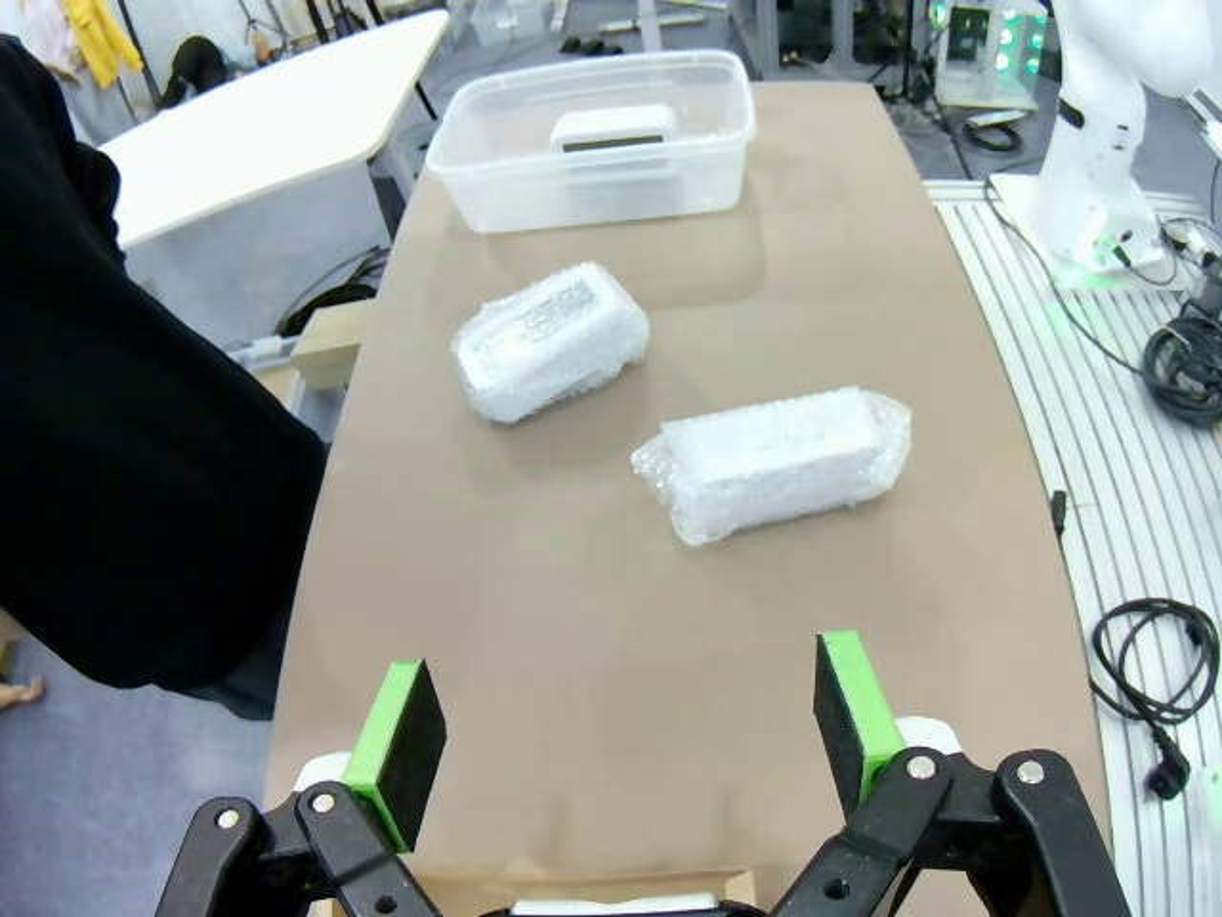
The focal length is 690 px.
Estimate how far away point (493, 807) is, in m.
0.415
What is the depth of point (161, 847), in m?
1.265
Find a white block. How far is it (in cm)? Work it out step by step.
Position in the image: (736, 469)
Endpoints: (657, 488), (910, 438)
Size in the image = sqrt((910 - 657)^2 + (488 - 438)^2) = 258 px
Physical size ≈ 16.8 cm
Distance = focal length * physical size / size in the image = 690 * 16.8 / 258 = 44.9 cm
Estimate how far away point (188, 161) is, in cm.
106.2
